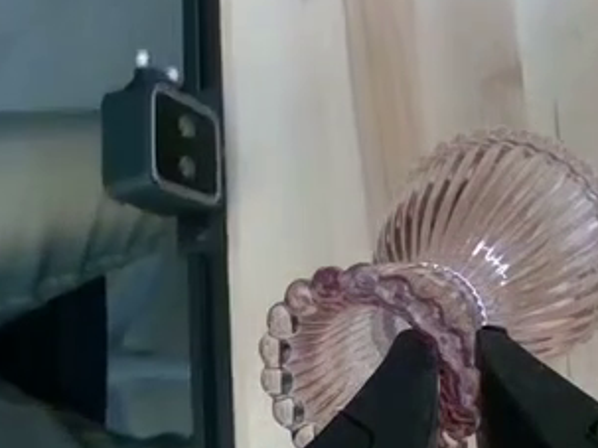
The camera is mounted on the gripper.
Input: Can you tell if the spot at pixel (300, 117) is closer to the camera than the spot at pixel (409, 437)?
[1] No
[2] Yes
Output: 1
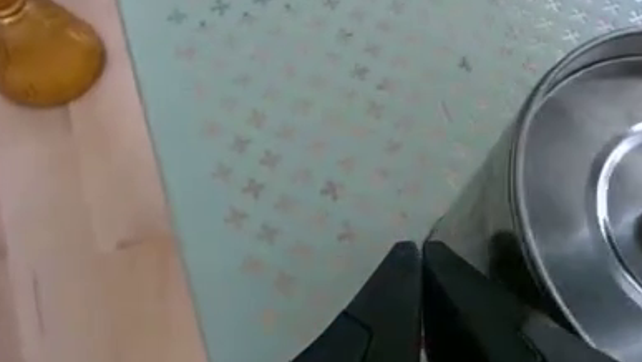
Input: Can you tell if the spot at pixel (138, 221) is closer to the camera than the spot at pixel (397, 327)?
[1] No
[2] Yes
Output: 1
